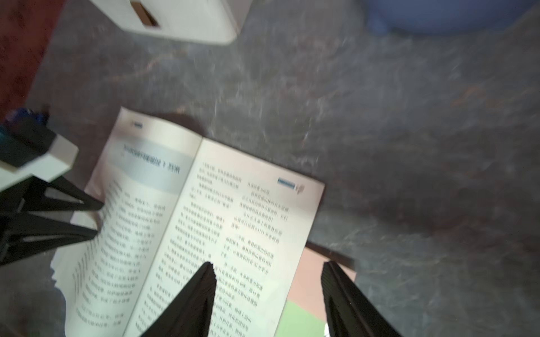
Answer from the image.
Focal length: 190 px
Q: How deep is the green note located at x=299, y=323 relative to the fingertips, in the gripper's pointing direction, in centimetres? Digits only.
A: 4.7
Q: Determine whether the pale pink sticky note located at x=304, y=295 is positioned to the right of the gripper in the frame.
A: Yes.
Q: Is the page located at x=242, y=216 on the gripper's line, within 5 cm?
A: No.
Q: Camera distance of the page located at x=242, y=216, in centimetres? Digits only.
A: 23.3
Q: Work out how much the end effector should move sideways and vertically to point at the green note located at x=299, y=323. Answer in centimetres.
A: 3.4 to the right / 14.0 down
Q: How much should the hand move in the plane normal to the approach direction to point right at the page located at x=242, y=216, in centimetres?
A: 3.0 to the left / 6.9 down
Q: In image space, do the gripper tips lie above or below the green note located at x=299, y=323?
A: Above.
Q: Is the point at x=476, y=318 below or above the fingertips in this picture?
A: Below.
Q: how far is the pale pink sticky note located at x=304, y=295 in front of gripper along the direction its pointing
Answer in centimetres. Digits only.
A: 6.1
